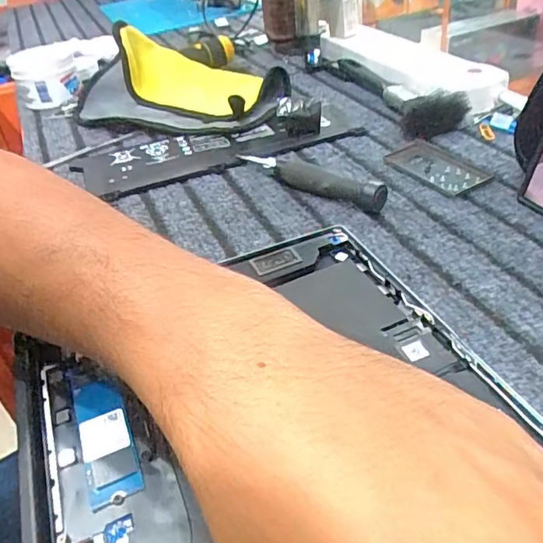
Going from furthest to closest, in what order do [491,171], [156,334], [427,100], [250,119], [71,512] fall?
[250,119]
[427,100]
[491,171]
[71,512]
[156,334]

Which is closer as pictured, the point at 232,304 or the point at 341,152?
the point at 232,304

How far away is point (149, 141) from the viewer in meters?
0.515

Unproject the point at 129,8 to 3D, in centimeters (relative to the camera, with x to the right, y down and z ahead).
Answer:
(-29.2, -54.1, 106.6)

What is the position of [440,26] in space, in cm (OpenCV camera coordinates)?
(50.0, -72.5, 152.9)

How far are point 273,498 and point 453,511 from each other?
37 millimetres

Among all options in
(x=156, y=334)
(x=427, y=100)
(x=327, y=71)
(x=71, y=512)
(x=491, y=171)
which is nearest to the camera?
(x=156, y=334)

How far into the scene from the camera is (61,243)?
0.592 ft

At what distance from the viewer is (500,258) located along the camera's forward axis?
32.2 centimetres

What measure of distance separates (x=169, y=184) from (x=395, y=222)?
19.4cm

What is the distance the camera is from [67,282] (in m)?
0.169

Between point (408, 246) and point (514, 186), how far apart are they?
108 mm

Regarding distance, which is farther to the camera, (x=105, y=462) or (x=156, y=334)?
(x=105, y=462)

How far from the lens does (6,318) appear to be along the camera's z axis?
0.222 metres

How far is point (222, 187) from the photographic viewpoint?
434 millimetres

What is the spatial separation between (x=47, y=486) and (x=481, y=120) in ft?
1.440

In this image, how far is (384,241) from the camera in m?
0.351

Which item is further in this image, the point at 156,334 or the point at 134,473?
the point at 134,473

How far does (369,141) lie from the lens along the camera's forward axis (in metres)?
0.471

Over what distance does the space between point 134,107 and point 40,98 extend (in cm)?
13.5

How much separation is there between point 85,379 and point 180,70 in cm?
46.1

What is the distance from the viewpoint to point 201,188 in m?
0.434

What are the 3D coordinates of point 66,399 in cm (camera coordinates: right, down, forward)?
(-10.1, 6.3, 25.5)
